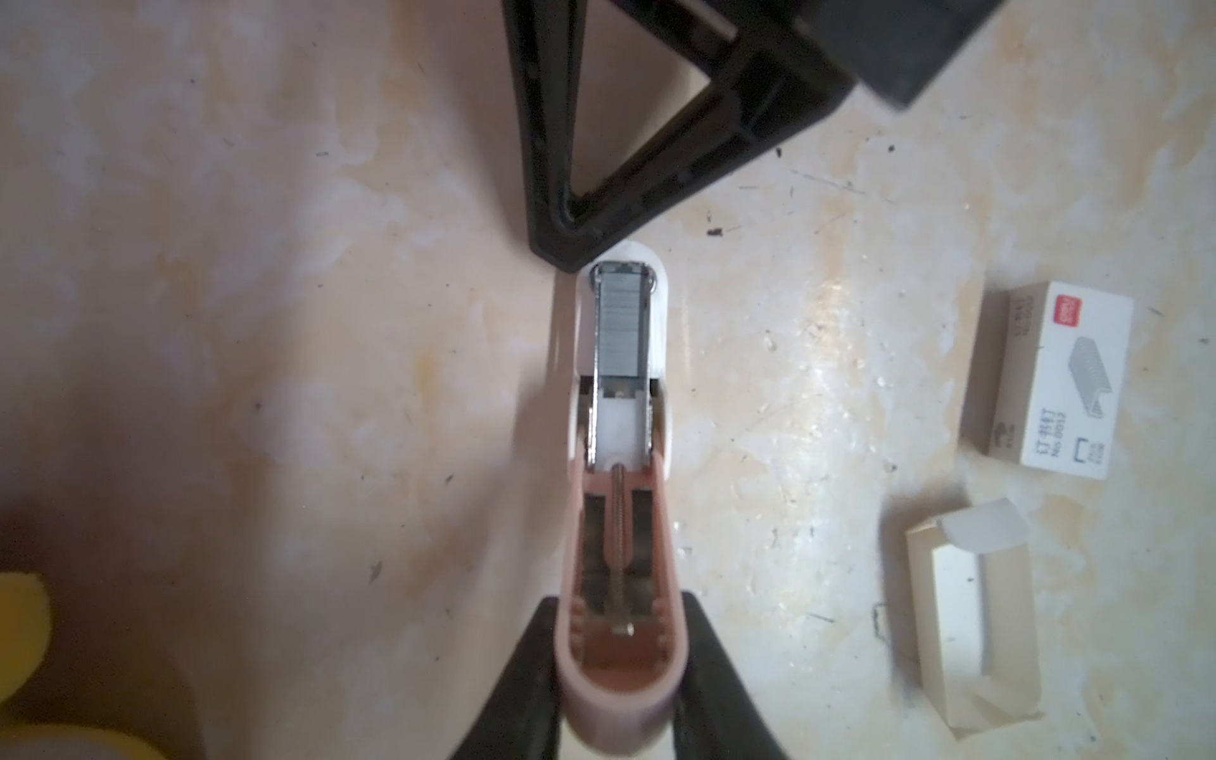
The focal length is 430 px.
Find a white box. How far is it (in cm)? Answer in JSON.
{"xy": [1070, 325], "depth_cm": 13.3}
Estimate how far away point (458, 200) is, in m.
0.13
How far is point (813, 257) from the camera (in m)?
0.14
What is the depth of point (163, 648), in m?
0.13
